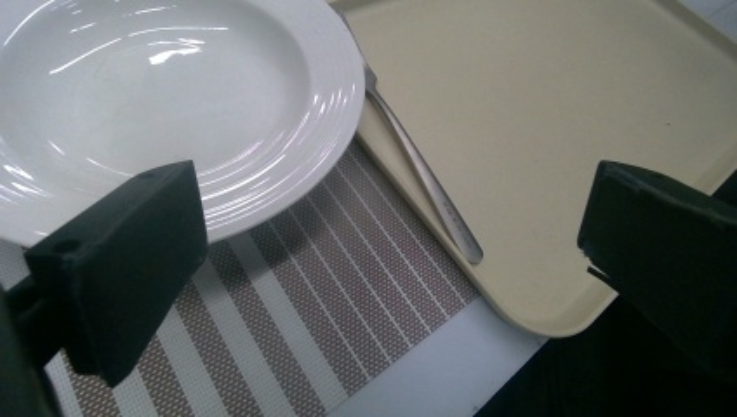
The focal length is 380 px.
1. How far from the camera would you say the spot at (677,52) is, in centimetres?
about 34.5 centimetres
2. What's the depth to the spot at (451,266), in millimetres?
about 207 millimetres
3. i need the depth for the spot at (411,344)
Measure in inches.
about 7.2 inches
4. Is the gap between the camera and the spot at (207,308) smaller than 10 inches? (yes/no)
yes
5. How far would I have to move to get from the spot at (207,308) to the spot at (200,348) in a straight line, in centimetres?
about 1.8 centimetres
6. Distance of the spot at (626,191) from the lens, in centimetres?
about 7.4 centimetres
